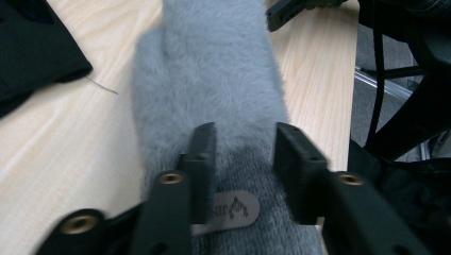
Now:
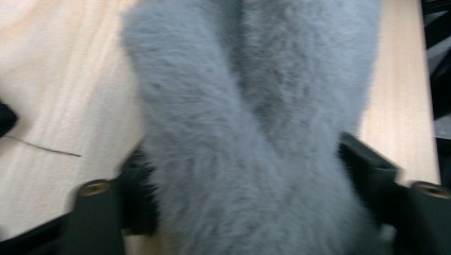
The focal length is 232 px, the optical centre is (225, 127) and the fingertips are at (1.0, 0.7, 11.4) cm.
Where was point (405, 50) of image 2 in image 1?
[338, 71]
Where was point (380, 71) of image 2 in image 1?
[316, 80]
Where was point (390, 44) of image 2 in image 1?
[327, 66]
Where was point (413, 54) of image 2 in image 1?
[343, 75]
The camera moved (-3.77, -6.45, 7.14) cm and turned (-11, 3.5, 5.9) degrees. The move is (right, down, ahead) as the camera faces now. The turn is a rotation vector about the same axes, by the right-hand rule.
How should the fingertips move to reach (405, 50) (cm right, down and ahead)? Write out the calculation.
Match in image 1: (338, 71)
Lens distortion: small
With the camera's turn undone = (338, 71) rotated by (11, -3.5, -5.9) degrees = (319, 12)
Shift in x = 319 − 405 = -86 px
Pixels from centre = 319 − 225 = 94 px
Depth = (focal length × move right − pixels from centre × move ahead) / shift = (232 × (-3.77) − 94 × 7.14) / (-86) = (-874.64 − 671.16) / (-86) = -1545.8 / (-86) = 18.0 cm
Right of the camera ≈ 14.2 cm
Down from the camera ≈ -6.1 cm
From the fingertips = (right, down, depth) − fingertips = (14.2, -6.1, 18.0) − (1.0, 0.7, 11.4) = (13.2, -6.8, 6.6) cm
Between the fingers? no
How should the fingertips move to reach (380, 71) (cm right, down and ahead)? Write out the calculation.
Match in image 1: (316, 80)
Lens distortion: small
With the camera's turn undone = (316, 80) rotated by (11, -3.5, -5.9) degrees = (297, 24)
Shift in x = 297 − 380 = -83 px
Pixels from centre = 297 − 225 = 72 px
Depth = (focal length × move right − pixels from centre × move ahead) / shift = (232 × (-3.77) − 72 × 7.14) / (-83) = (-874.64 − 514.08) / (-83) = -1388.72 / (-83) = 16.7 cm
Right of the camera ≈ 11.3 cm
Down from the camera ≈ -4.1 cm
From the fingertips = (right, down, depth) − fingertips = (11.3, -4.1, 16.7) − (1.0, 0.7, 11.4) = (10.3, -4.8, 5.3) cm
Between the fingers? no
